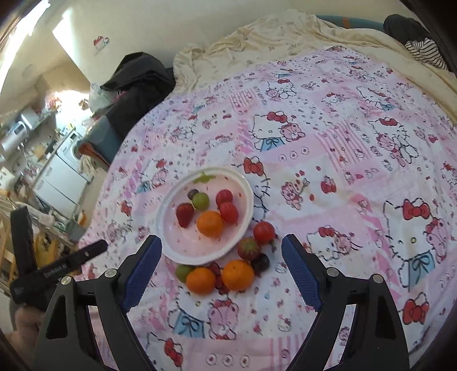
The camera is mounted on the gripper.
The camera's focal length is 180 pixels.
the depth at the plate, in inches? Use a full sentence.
From where the picture was taken, the plate is about 11.9 inches away.
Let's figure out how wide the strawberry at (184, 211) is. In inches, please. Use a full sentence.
To fit around the strawberry at (184, 211), the fingers should spread 1.3 inches.
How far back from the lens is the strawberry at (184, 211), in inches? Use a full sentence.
The distance from the camera to the strawberry at (184, 211) is 12.6 inches.
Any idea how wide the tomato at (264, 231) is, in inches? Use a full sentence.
A grasp on the tomato at (264, 231) requires a jaw opening of about 1.2 inches.
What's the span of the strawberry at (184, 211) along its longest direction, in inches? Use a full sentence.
From one end to the other, the strawberry at (184, 211) is roughly 1.8 inches.
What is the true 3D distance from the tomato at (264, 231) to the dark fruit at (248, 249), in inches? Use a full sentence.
The tomato at (264, 231) and the dark fruit at (248, 249) sit about 1.4 inches from each other.
